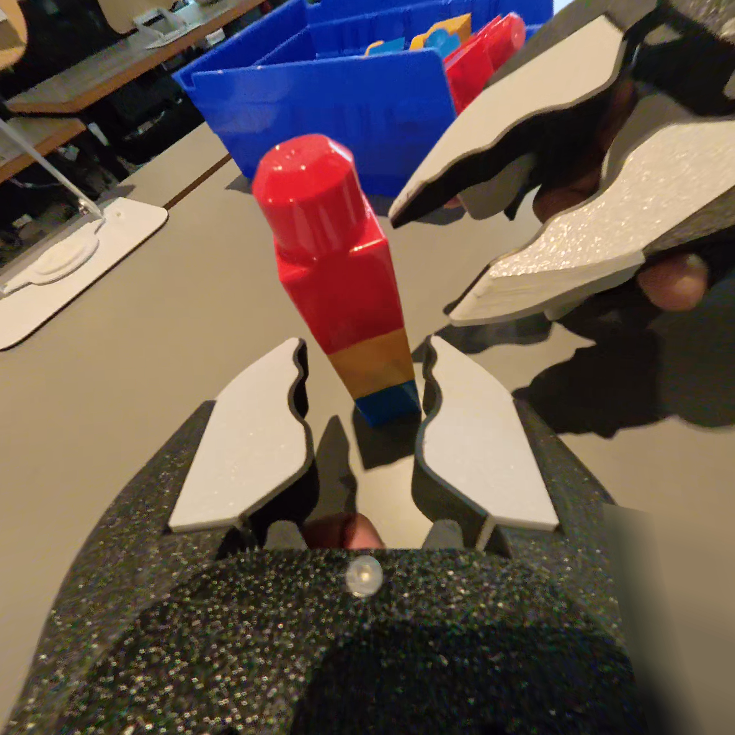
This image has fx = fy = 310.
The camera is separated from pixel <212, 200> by 0.37m.
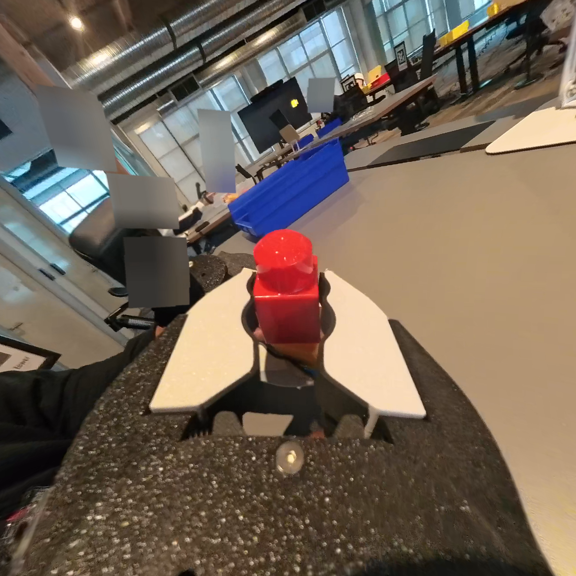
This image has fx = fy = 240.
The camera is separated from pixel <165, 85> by 4.27m.
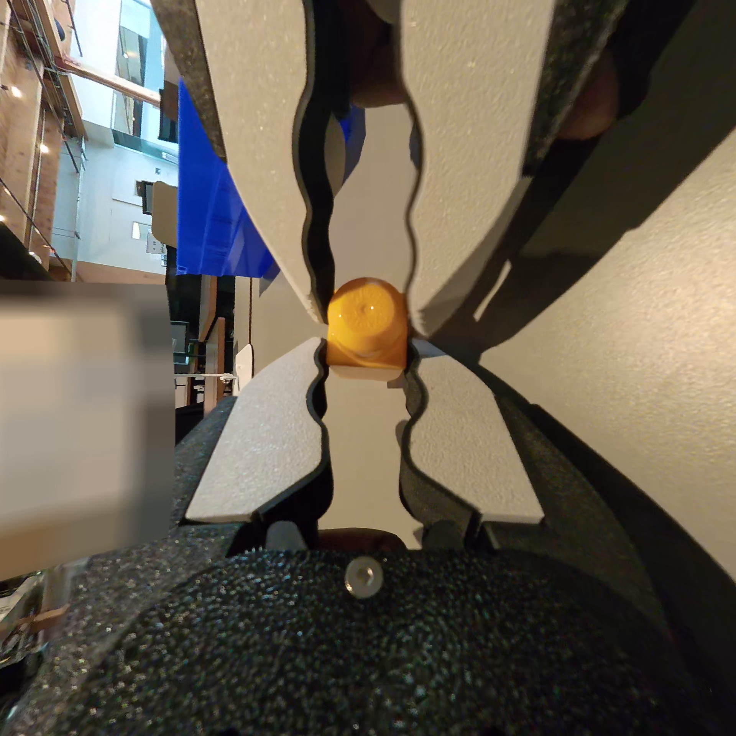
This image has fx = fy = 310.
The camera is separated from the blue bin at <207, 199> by 0.26m.
